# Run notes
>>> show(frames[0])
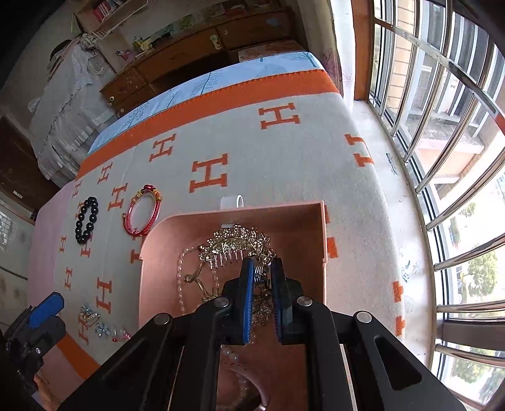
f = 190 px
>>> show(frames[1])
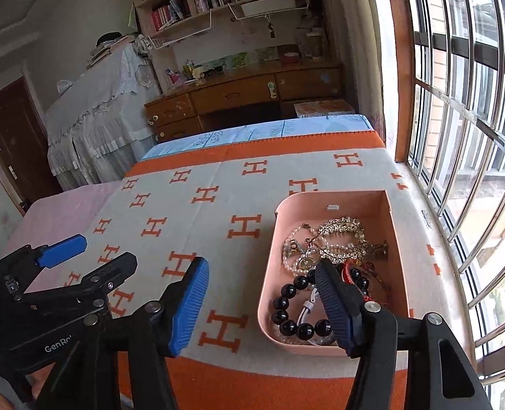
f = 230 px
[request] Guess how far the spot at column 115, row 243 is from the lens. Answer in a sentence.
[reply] That's 366 mm.
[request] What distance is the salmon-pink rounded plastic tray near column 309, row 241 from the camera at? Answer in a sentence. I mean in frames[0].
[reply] I'd say 139 mm.
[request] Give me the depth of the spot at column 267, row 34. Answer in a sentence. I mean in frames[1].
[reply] It's roughly 1258 mm from the lens.
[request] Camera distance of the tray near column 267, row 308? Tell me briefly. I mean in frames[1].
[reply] About 189 mm from the camera.
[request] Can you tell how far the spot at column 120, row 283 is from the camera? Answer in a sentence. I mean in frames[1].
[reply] It's 132 mm away.
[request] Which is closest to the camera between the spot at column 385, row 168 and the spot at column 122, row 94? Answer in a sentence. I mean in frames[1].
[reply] That's the spot at column 385, row 168.
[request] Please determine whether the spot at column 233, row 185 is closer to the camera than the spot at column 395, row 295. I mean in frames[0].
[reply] Nope
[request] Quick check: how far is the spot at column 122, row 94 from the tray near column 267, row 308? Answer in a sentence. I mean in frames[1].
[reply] That's roughly 1587 mm.
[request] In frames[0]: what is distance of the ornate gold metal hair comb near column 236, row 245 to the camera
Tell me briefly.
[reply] About 141 mm from the camera.
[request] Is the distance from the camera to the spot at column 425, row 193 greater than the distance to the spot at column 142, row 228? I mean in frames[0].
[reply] Yep
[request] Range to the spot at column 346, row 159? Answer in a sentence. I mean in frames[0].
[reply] That's 167 mm.
